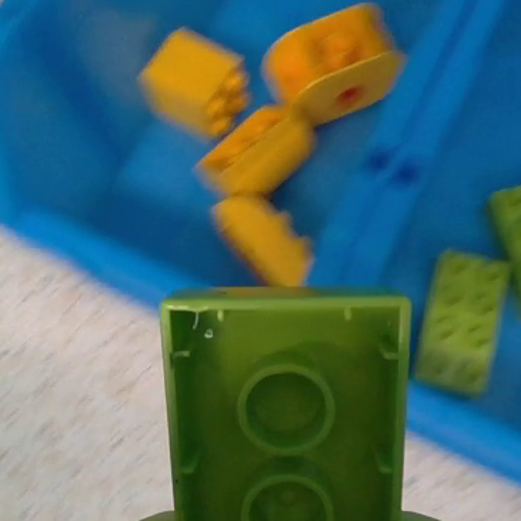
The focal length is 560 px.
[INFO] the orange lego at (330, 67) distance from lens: 27.2 centimetres
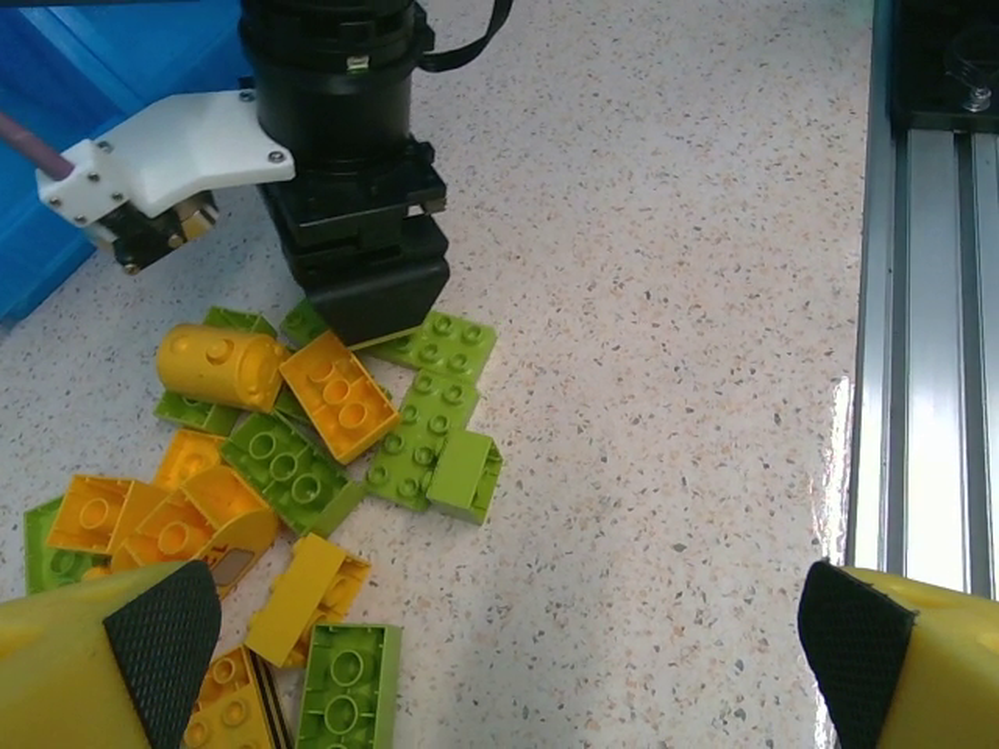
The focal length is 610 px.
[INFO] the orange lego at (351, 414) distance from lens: 26.5 centimetres
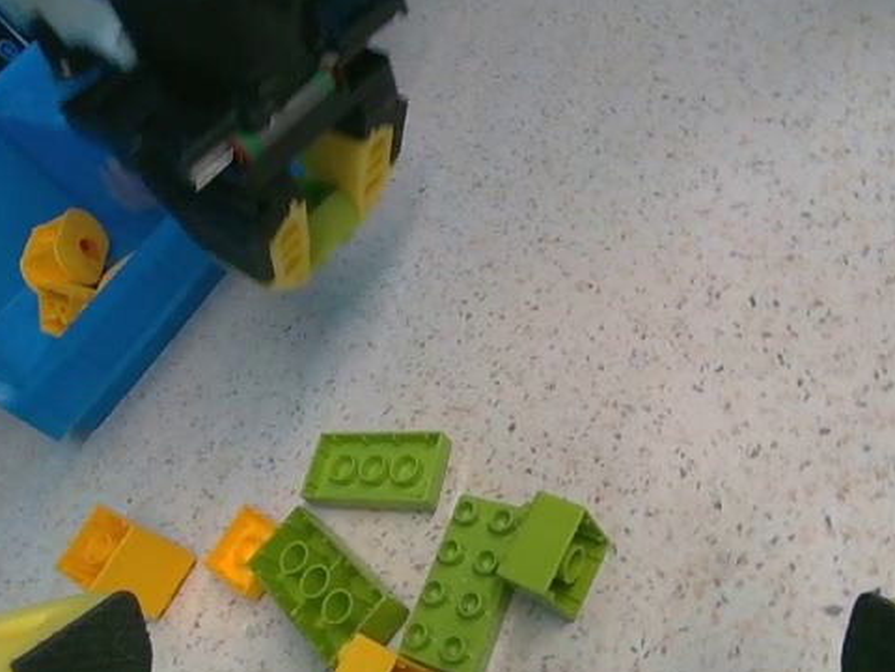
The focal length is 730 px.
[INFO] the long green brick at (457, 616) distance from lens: 25.9 centimetres
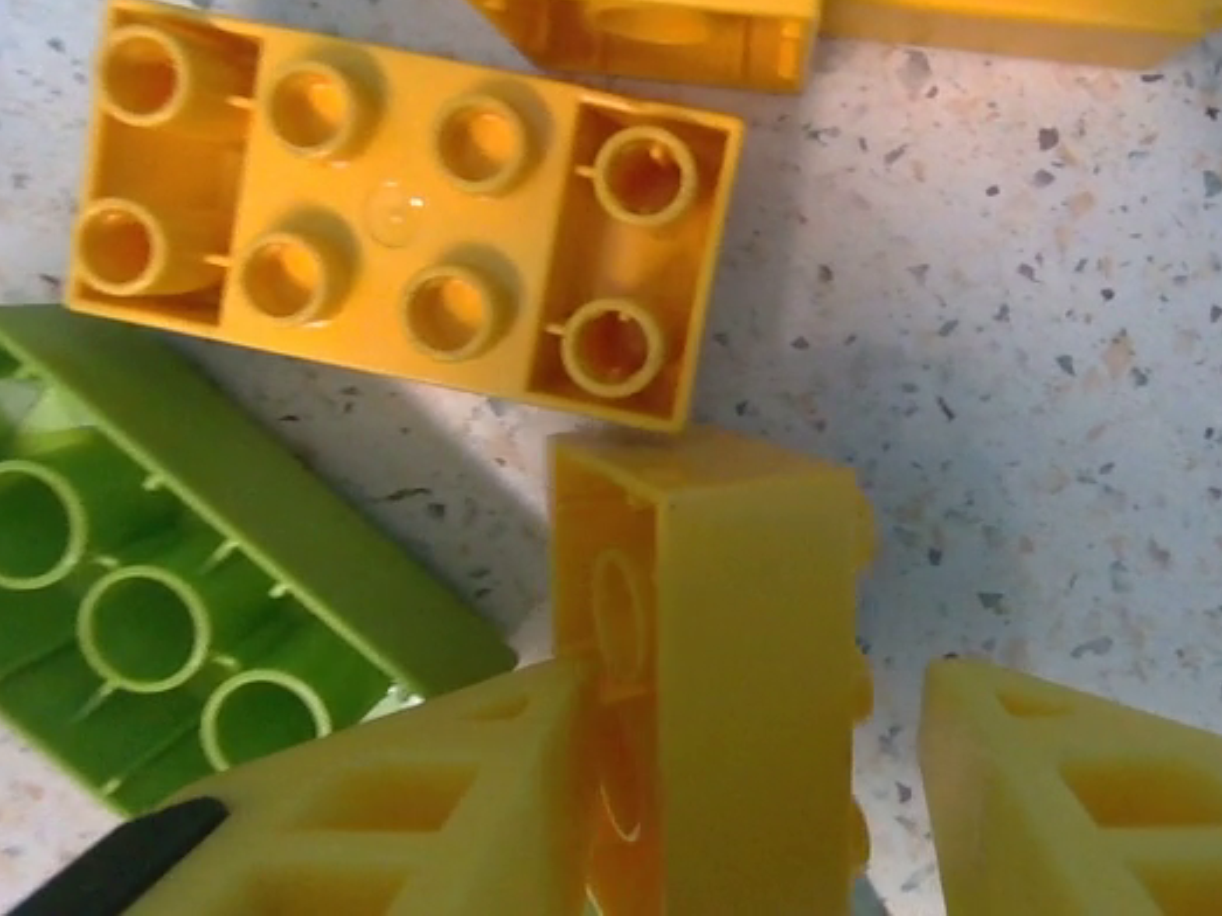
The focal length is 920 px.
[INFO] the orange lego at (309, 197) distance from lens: 8.8 centimetres
